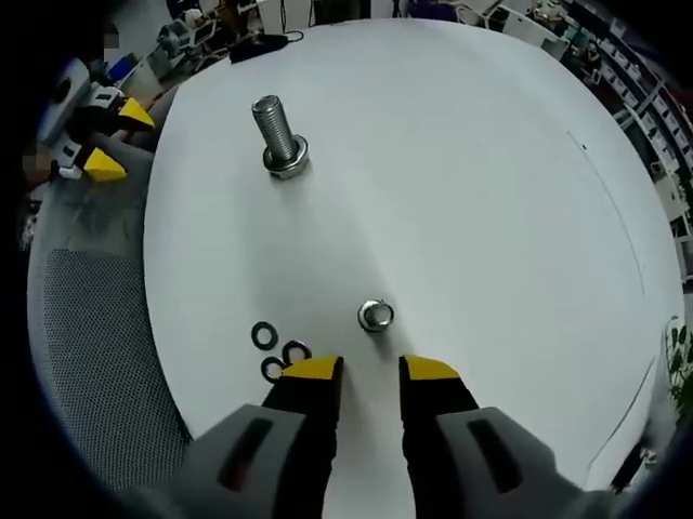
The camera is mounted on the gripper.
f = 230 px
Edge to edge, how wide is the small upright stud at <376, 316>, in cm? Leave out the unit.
2.2
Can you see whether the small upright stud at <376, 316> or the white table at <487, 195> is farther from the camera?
white table
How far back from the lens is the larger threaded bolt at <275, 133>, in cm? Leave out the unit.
12.7
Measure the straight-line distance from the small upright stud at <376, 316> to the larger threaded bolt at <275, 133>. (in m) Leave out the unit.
0.136
